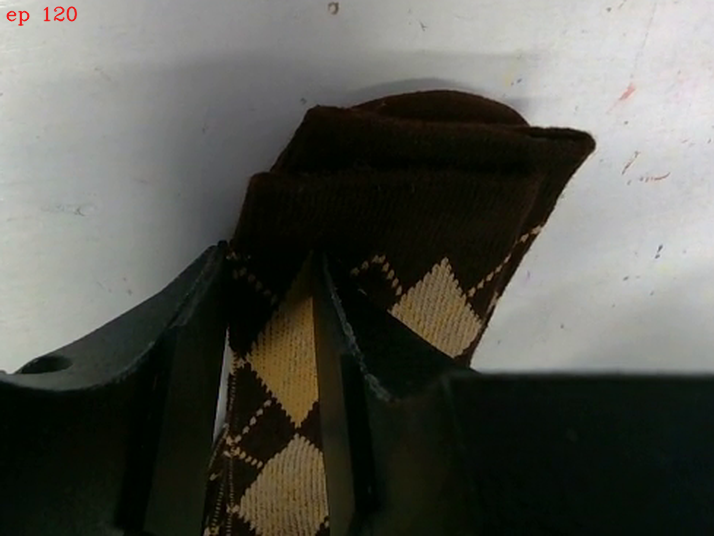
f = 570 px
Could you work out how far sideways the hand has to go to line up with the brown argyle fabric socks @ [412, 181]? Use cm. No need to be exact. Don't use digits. three centimetres right
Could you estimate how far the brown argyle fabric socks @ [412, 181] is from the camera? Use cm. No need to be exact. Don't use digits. fourteen centimetres
